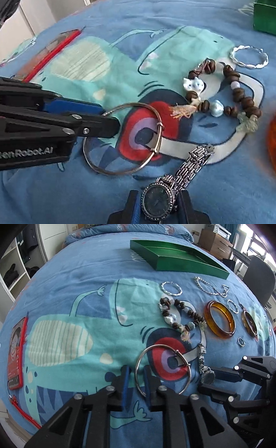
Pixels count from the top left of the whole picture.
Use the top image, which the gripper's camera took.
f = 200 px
depth to the silver watch seen at (159, 202) ... 10.4 cm
nearer of the surface at (115, 102) and the surface at (248, 78) ... the surface at (248, 78)
distance camera to the surface at (17, 149) ... 7.6 cm
nearer of the surface at (146, 80) and the surface at (56, 57) ... the surface at (146, 80)
the surface at (17, 211) camera distance ... 13.9 cm
measured distance the silver watch seen at (159, 202) to the surface at (115, 102) ... 10.3 cm
